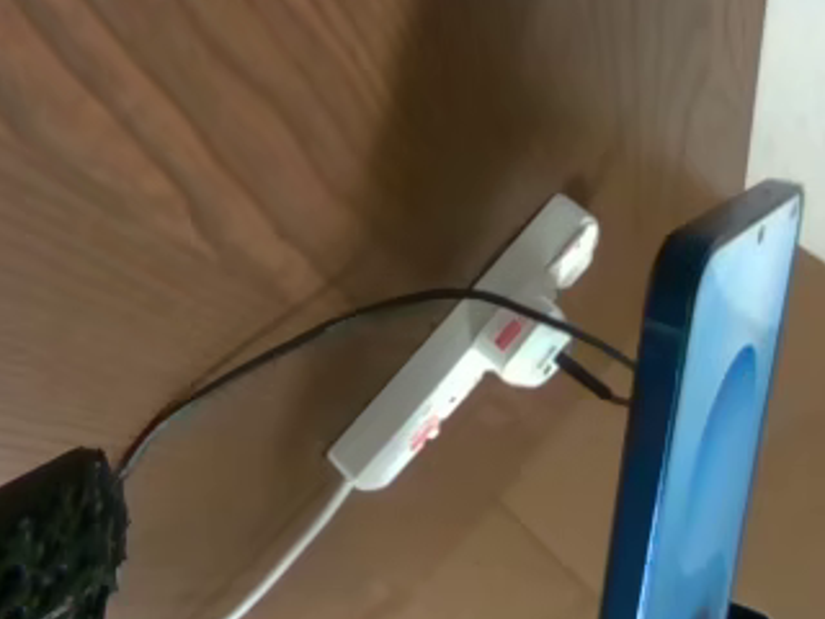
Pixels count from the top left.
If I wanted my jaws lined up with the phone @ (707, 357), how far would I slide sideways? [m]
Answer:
0.030 metres right
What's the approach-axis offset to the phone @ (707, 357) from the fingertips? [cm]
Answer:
4.1 centimetres
